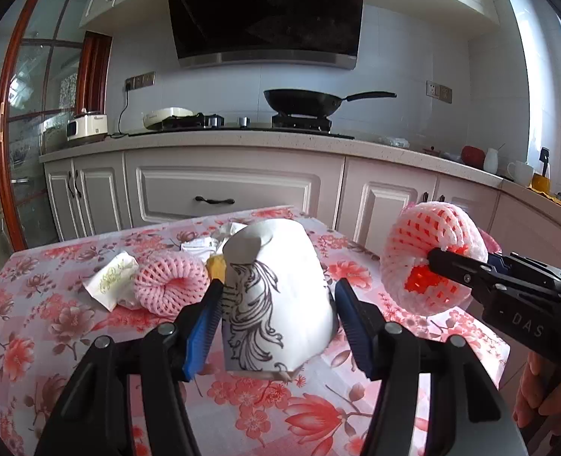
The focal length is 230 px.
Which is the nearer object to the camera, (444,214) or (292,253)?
(292,253)

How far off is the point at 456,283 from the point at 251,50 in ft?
3.88

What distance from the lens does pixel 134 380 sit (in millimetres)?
159

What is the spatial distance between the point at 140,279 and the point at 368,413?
27.1 centimetres

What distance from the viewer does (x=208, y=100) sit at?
1.08 m

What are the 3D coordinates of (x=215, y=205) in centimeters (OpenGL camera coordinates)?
(-20.0, 7.1, -70.1)

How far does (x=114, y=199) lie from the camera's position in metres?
0.75

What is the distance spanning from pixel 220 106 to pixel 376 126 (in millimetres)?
825

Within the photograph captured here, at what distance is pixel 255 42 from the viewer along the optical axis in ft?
2.73

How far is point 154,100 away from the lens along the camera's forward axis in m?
1.10

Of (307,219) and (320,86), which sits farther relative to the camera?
(320,86)

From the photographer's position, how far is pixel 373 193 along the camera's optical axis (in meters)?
0.62

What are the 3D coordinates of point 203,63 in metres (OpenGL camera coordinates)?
(-0.404, 0.854, -0.942)

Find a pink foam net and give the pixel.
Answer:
[168,285]

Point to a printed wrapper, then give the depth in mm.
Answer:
(110,280), 249 mm

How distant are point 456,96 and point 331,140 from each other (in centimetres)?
106.2

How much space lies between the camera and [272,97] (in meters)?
0.74

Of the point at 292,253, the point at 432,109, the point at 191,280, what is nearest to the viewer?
the point at 292,253

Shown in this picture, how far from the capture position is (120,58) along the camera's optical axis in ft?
3.24

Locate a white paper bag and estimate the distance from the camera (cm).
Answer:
(281, 291), 8.7 cm
